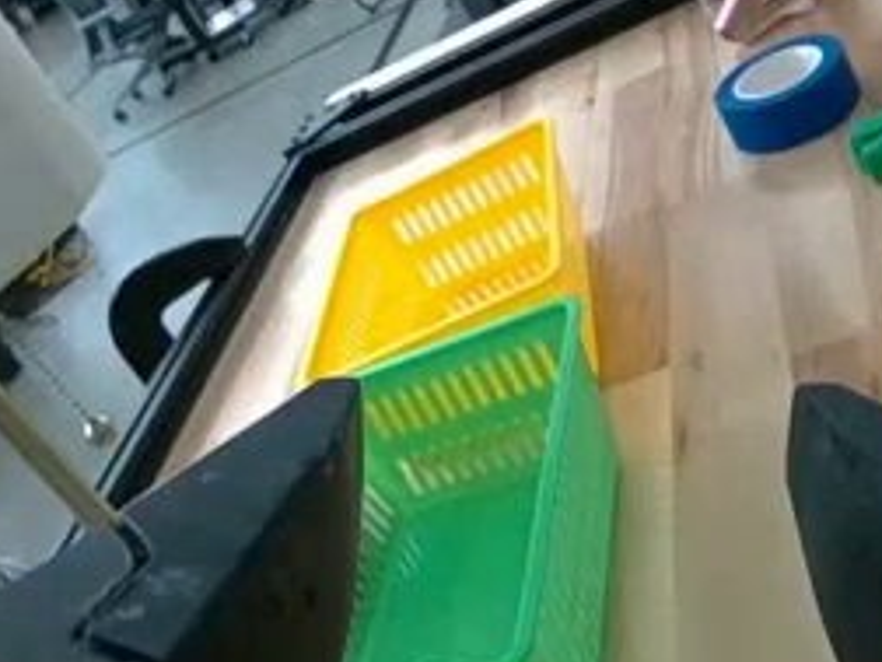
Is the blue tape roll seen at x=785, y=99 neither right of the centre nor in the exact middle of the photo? no
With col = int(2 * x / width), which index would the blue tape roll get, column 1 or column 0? column 1
